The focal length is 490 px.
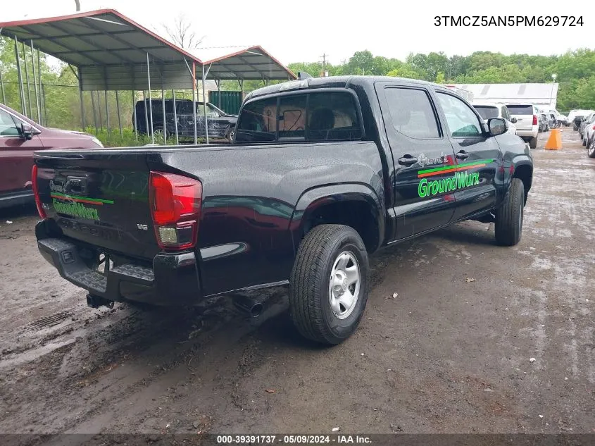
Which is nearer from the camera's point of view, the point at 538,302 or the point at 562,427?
the point at 562,427

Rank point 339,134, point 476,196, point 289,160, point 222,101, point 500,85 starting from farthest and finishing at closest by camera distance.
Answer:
point 500,85 → point 222,101 → point 476,196 → point 339,134 → point 289,160

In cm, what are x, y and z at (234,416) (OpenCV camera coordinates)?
(-34, 105, 264)

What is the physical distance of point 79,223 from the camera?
324cm

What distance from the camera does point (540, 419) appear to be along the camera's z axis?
8.54 feet

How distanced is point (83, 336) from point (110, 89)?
15572 millimetres

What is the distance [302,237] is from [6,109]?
6.00 m

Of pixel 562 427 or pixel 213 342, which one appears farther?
pixel 213 342

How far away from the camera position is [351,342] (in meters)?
3.50

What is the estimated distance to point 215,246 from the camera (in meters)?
2.72

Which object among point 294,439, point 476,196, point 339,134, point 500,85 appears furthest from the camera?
point 500,85

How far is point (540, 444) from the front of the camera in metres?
2.41

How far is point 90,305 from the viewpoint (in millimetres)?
3445

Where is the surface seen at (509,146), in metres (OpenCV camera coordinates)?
(2.48, -0.90, 5.69)

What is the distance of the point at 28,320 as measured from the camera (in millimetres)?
3875

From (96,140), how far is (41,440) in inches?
261

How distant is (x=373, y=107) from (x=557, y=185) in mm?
8582

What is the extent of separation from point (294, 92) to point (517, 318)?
2696 millimetres

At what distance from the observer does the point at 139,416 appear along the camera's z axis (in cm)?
263

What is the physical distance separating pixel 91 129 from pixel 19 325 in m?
15.5

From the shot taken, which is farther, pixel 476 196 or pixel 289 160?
pixel 476 196

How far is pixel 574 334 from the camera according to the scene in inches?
142

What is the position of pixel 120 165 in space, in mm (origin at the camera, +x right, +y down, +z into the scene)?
(-997, -324, 2730)
